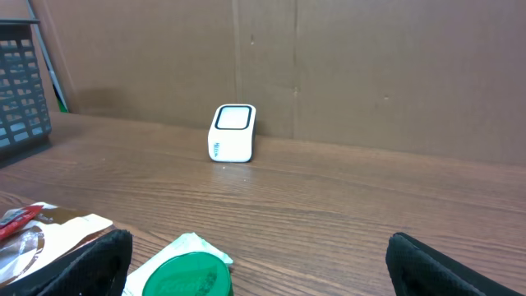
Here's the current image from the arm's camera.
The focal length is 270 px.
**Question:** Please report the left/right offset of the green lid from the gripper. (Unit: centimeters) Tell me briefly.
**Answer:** From here, 5.4 cm left.

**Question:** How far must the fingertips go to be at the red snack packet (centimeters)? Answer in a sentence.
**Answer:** The fingertips are 41.0 cm from the red snack packet.

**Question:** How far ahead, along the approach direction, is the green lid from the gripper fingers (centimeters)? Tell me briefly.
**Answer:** Still 7.6 cm.

